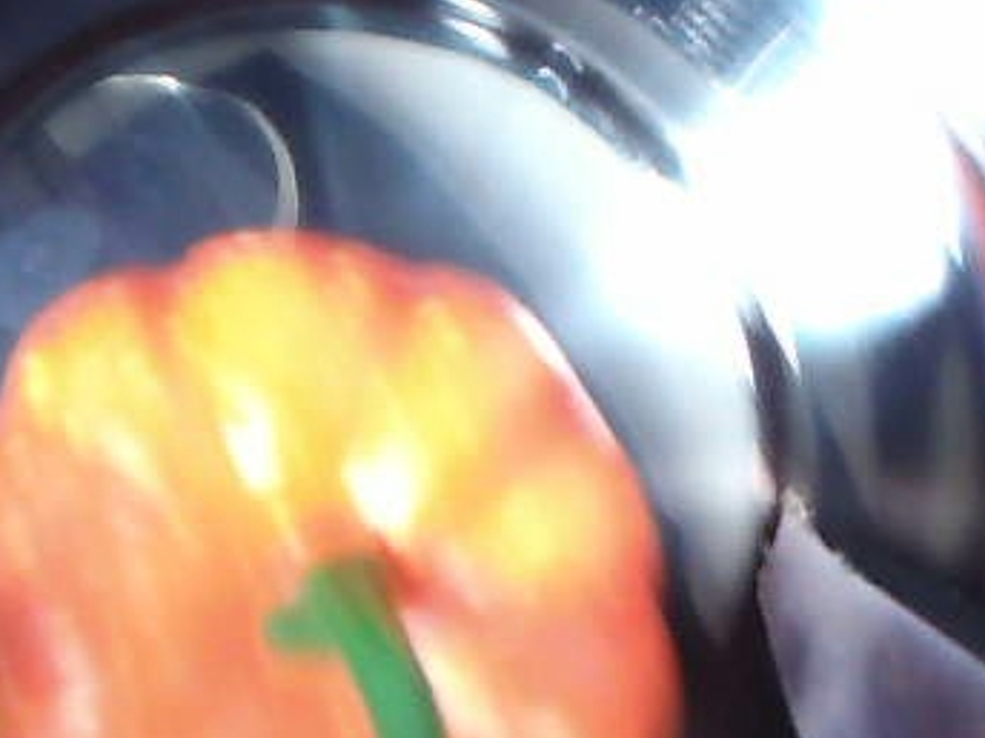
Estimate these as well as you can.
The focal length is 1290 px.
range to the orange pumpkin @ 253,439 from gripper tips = 0.03 meters
